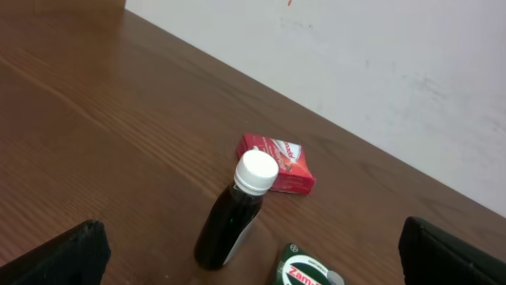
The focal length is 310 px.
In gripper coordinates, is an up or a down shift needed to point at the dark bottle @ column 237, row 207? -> down
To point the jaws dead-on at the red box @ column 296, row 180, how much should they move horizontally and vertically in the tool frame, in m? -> right: 0.060, down: 0.153
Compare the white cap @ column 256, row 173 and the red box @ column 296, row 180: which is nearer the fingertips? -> white cap
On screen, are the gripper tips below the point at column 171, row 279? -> no
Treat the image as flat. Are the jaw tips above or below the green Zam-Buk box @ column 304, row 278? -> above
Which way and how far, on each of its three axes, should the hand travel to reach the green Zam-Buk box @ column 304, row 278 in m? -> right: 0.050, down: 0.161, forward: 0.108
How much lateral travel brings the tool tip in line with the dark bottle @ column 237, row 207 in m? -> left: 0.006
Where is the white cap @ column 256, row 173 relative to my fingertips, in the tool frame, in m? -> right: 0.007, down: 0.053, forward: 0.110
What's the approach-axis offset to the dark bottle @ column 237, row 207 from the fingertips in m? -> 0.108
